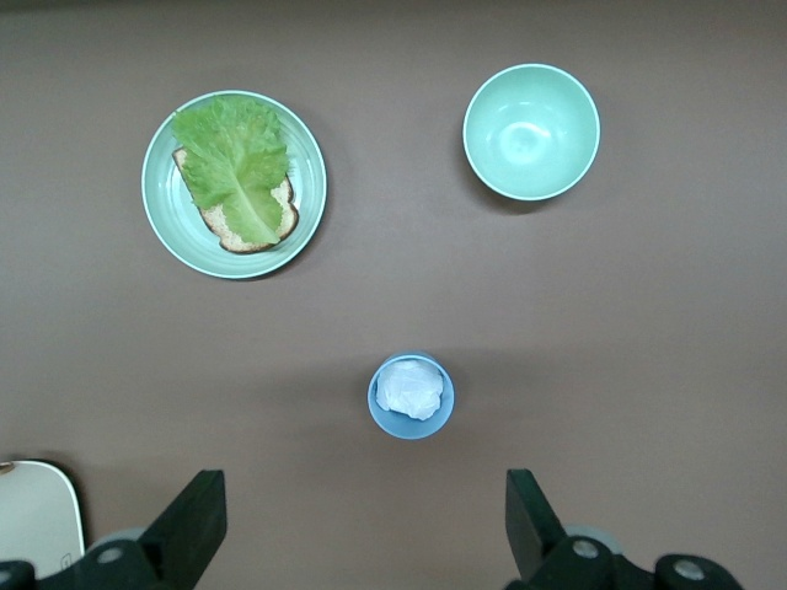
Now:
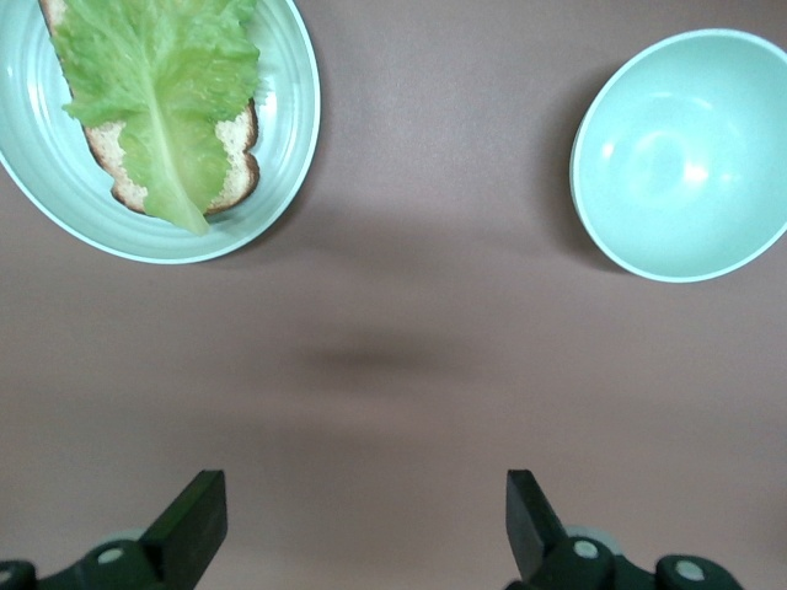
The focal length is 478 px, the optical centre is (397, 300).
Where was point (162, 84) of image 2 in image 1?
[240, 176]
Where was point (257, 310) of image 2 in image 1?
[314, 297]
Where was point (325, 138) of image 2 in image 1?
[331, 184]
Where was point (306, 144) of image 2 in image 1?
[321, 188]
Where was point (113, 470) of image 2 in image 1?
[243, 434]
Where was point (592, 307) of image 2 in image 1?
[519, 239]
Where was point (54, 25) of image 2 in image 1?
[181, 165]
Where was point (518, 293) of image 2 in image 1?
[469, 242]
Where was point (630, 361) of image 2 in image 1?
[557, 267]
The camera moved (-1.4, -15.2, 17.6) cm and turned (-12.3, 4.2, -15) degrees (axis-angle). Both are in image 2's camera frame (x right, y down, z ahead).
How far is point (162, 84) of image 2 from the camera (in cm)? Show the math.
Match in image 1: (240, 176)
Lens distortion: small
Without the rotation = (240, 176) rotated by (12.3, -4.2, 15) degrees = (240, 6)
Shift in x = 240 - 162 = 78 px
Pixels from centre = 240 - 397 = -157 px
Depth = (focal length * move right - pixels from centre * move ahead) / shift = (478 * (-1.4) - (-157) * 17.6) / 78 = (-669.2 - (-2763.2)) / 78 = 2094 / 78 = 26.8 cm
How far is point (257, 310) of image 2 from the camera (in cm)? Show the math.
Match in image 1: (314, 297)
Lens distortion: small
Without the rotation = (314, 297) rotated by (12.3, -4.2, 15) degrees = (292, 165)
Shift in y = 165 - 310 = -145 px
Pixels from centre = 165 - 300 = -135 px
Depth = (focal length * move down - pixels from centre * move ahead) / shift = (478 * (-15.2) - (-135) * 17.6) / (-145) = (-7265.6 - (-2376)) / (-145) = -4889.6 / (-145) = 33.7 cm
